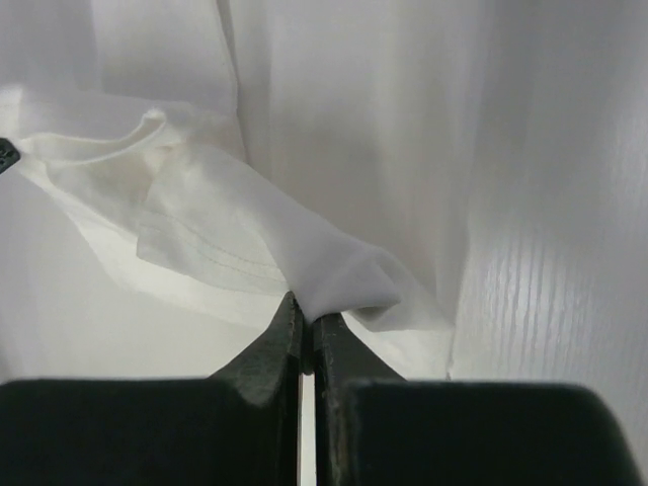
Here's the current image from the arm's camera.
(1) Give me the range from the camera to the point at (53, 212). Reply in plain English.
Solution: Somewhere near 33.6 centimeters.
(2) Please report the distance between the lens and the point at (591, 281). Reply in plain English.
Solution: Roughly 19.9 centimeters.
(3) How far do you reckon the point at (53, 212) is from the point at (341, 268)? Reply in plain English.
Solution: Around 29.8 centimeters.
(4) As seen in the photo, which lies farther from the camera: the point at (341, 268) or the point at (0, 312)? Reply in plain English.
Solution: The point at (0, 312) is the farther one.
